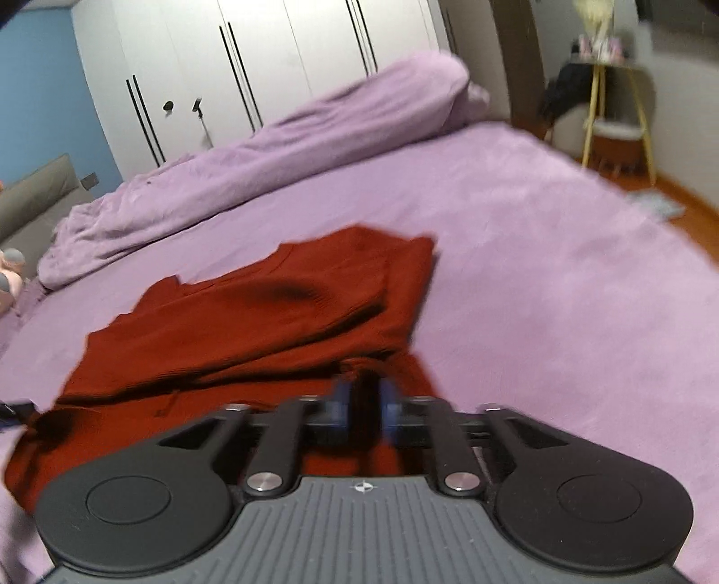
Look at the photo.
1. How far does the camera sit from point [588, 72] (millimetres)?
1260 millimetres
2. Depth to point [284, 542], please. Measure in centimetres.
4.1 centimetres
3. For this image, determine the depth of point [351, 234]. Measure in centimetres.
35.4 centimetres
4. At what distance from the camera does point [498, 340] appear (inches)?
8.3 inches
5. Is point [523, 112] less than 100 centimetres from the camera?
nope
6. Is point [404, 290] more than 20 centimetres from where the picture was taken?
yep
